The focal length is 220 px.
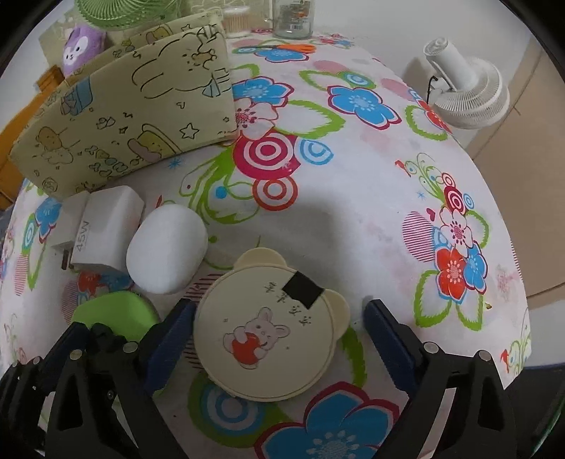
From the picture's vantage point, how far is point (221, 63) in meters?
0.093

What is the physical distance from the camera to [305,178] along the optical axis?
0.475ft

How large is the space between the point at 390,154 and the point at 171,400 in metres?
0.239

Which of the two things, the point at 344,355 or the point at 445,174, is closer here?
the point at 344,355

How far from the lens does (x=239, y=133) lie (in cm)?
16.2

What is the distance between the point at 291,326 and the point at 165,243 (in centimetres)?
8.1

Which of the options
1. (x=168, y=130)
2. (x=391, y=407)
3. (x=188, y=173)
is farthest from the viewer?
(x=188, y=173)

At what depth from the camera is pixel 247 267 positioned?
0.367 ft

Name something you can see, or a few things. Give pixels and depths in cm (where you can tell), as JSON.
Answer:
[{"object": "storage box", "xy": [124, 116], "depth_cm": 9.6}, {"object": "white case", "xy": [166, 246], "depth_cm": 10.9}, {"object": "cream bear-eared round case", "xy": [264, 332], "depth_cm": 10.0}, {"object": "white fan", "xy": [466, 95]}]

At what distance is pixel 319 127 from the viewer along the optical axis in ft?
0.542

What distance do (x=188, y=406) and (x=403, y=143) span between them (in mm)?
261

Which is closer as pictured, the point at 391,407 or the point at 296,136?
the point at 391,407

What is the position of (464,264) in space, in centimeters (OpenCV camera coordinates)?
(13.9, 1.7, 12.1)

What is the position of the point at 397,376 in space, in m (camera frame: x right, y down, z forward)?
(0.048, 0.055, 0.067)

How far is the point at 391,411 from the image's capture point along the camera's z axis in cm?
8.8

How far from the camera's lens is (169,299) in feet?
0.374

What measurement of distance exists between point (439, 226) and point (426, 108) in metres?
0.191

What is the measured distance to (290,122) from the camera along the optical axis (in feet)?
0.548
